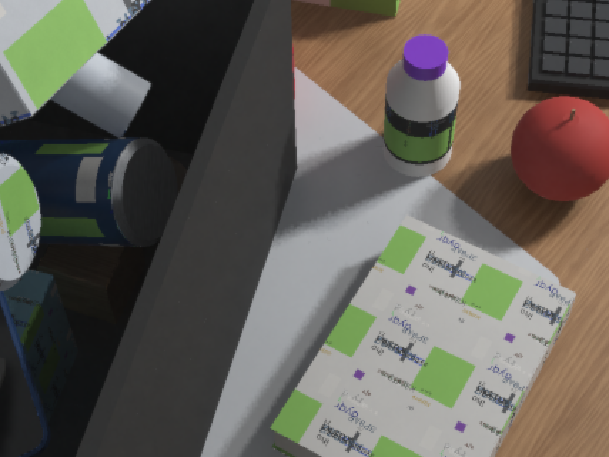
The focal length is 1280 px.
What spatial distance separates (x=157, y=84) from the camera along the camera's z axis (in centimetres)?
88.6

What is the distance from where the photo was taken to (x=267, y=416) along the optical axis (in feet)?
2.739

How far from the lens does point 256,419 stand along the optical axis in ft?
2.736

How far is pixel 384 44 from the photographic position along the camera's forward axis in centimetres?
100.7

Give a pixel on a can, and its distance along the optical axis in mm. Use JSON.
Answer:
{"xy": [97, 189], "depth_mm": 747}

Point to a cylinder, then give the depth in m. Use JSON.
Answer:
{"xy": [104, 94], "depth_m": 0.754}

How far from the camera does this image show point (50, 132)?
96.1 cm

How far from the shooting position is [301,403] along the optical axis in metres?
0.807

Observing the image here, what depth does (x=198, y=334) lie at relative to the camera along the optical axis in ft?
2.428

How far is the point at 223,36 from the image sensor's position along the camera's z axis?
82.4cm
